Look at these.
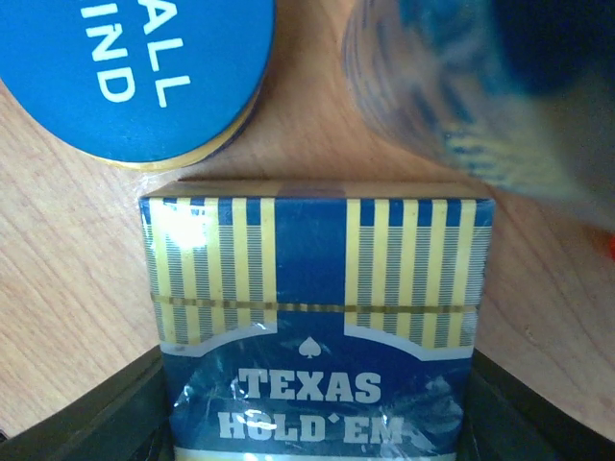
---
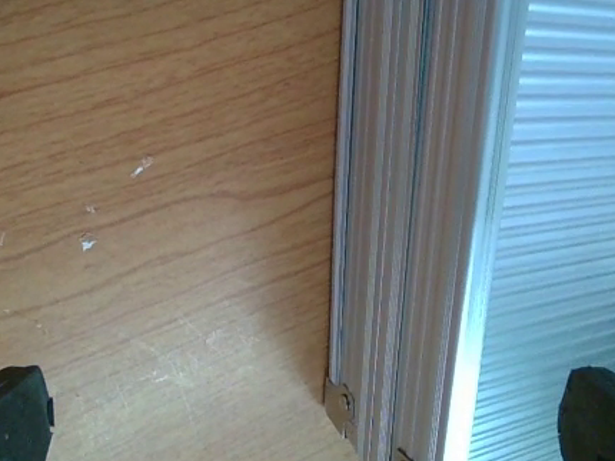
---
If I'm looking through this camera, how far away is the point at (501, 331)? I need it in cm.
14.2 cm

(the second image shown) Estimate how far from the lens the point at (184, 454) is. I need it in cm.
18.3 cm

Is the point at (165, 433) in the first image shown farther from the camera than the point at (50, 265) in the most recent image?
No

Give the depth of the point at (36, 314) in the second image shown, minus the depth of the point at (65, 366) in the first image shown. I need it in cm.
4.7 cm

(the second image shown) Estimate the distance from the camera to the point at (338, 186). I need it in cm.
17.2 cm

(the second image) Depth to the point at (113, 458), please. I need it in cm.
17.2 cm

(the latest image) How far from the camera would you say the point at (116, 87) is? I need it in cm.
13.9 cm

